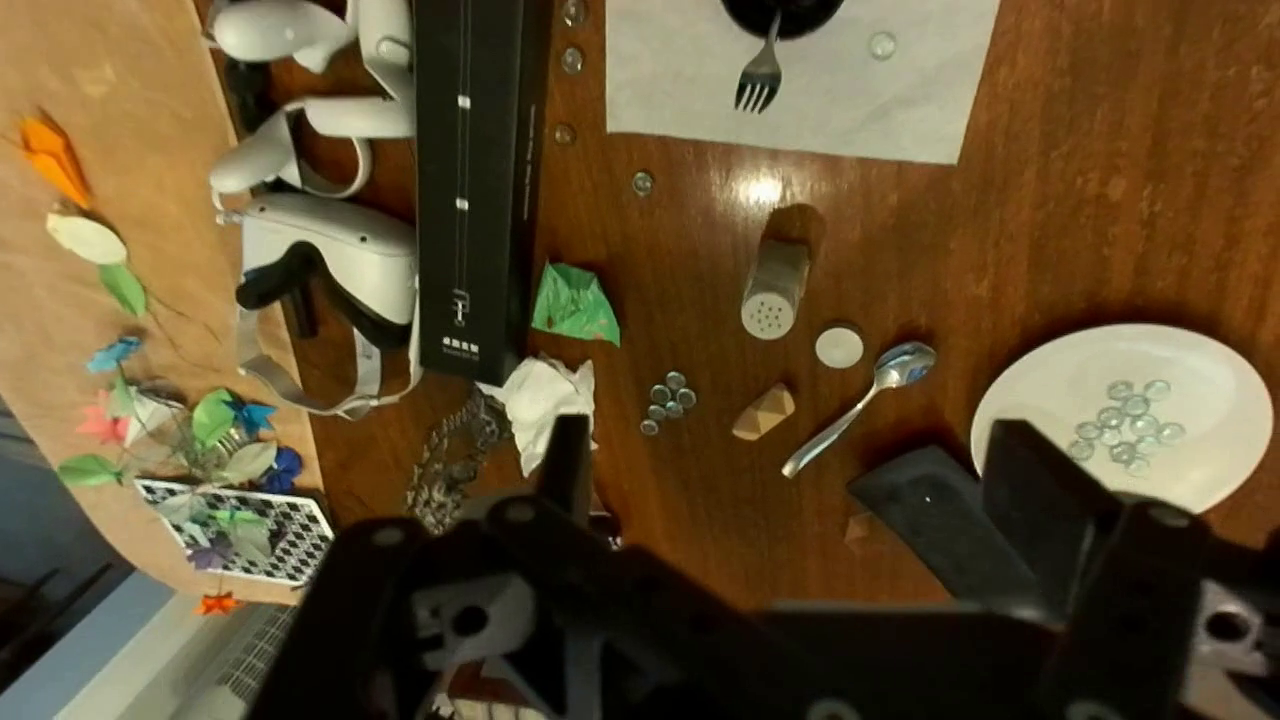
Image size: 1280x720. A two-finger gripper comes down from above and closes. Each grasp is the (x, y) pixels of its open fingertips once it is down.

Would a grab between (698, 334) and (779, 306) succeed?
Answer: No

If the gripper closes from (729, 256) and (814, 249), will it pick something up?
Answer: No

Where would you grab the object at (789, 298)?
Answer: [[734, 288], [812, 303]]

